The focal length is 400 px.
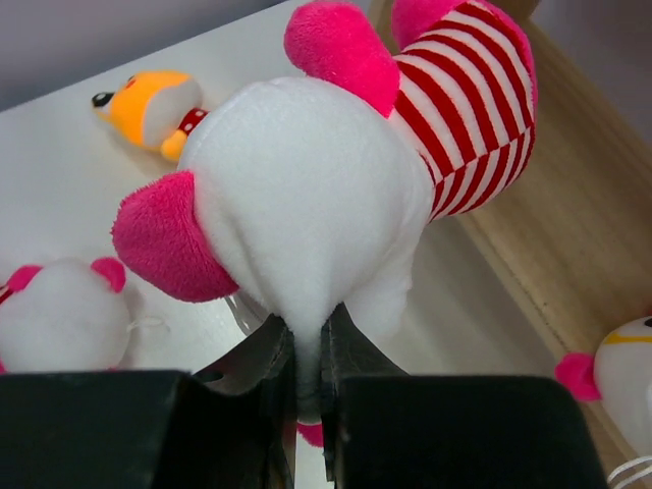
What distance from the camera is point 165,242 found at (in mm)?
105

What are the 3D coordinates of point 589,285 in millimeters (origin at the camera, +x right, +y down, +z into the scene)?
(188, 28, 287)

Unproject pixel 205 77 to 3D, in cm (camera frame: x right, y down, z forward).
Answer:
(-17.5, -24.2, 57.0)

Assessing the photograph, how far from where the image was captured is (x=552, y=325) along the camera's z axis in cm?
27.1

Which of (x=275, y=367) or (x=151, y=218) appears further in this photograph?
(x=151, y=218)

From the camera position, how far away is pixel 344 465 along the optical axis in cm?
3.0

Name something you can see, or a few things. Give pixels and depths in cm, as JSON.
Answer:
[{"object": "white-headed stuffed toy", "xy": [306, 194], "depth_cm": 11.0}]

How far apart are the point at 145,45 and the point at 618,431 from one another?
71.3 cm

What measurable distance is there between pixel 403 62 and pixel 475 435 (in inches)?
6.01

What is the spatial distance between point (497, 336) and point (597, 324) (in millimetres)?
223

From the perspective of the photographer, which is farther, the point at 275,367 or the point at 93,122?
the point at 93,122

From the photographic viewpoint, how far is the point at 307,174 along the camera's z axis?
111mm

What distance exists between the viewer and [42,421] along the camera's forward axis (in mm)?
32

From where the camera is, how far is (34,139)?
0.49 metres

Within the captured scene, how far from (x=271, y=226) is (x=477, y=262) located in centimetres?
47.1

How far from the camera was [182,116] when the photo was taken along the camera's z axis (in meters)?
0.46

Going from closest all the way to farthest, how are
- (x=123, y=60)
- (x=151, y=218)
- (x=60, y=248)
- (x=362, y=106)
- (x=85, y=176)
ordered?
(x=151, y=218)
(x=362, y=106)
(x=60, y=248)
(x=85, y=176)
(x=123, y=60)

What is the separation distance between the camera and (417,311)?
0.49 meters
